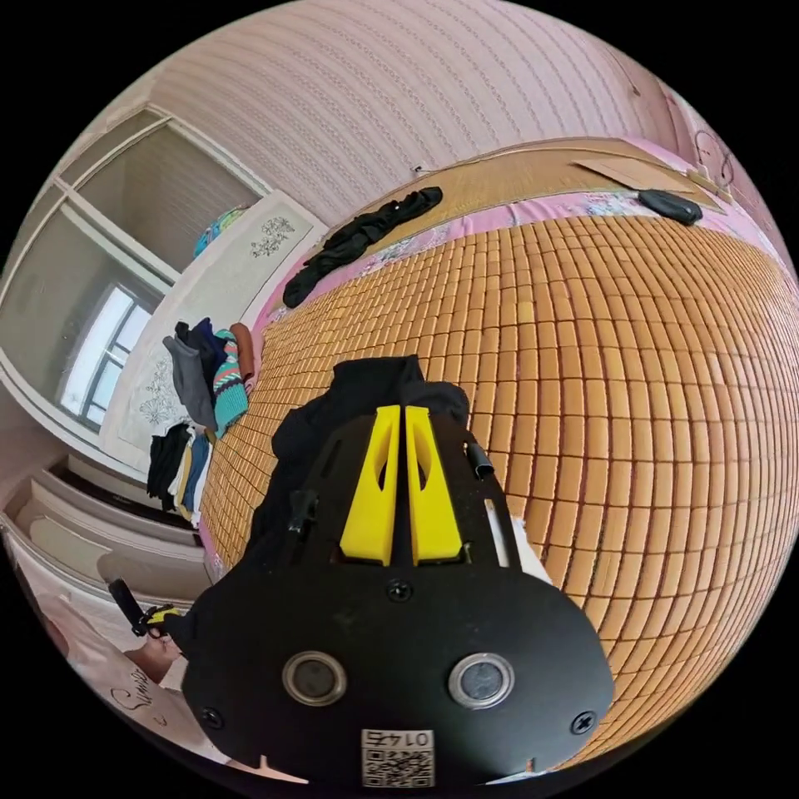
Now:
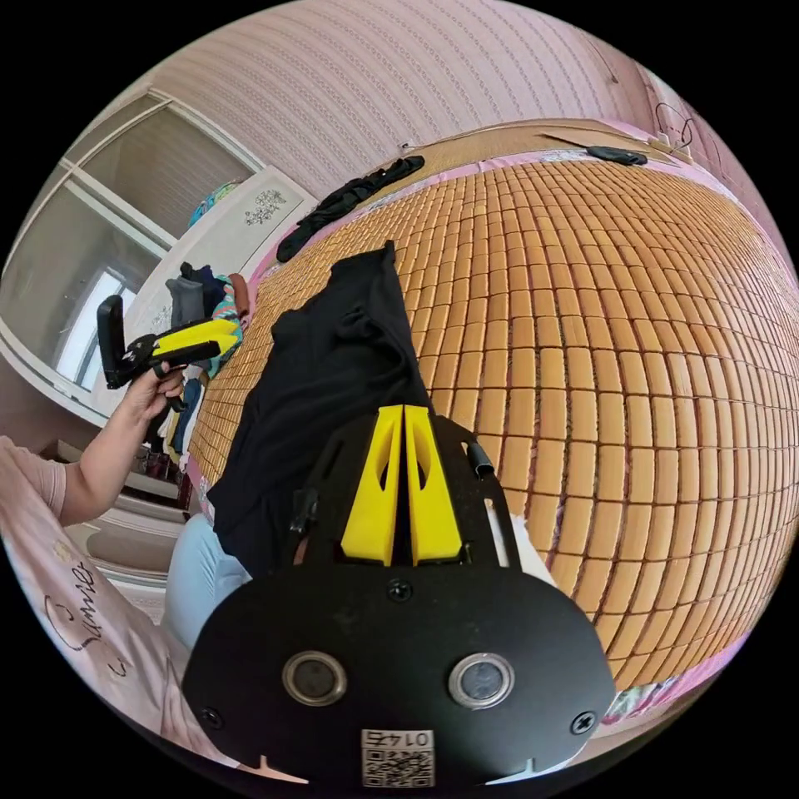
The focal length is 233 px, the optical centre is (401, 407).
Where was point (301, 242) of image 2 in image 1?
[308, 287]
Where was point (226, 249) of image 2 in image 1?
[232, 284]
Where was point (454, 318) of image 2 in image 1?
hidden
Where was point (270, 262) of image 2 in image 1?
[277, 302]
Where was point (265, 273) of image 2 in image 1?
[272, 315]
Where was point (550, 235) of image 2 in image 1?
[621, 390]
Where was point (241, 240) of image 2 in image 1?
[248, 275]
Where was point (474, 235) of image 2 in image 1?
[521, 365]
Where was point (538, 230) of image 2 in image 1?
[606, 377]
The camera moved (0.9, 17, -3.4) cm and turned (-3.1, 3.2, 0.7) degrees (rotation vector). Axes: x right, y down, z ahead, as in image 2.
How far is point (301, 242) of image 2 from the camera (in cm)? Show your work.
Match in image 1: (308, 287)
Lens distortion: too large to triangulate
Estimated depth ≈ 68.9 cm
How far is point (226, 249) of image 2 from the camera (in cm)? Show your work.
Match in image 1: (232, 284)
Lens distortion: too large to triangulate
Estimated depth ≈ 80.7 cm
